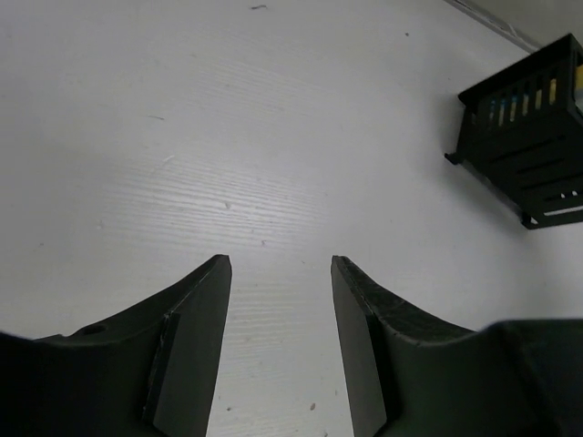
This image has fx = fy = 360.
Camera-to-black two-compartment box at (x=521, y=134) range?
~14.2 inches

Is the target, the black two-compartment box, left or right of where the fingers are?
right

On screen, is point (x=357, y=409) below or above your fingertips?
below

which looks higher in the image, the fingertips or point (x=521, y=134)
point (x=521, y=134)

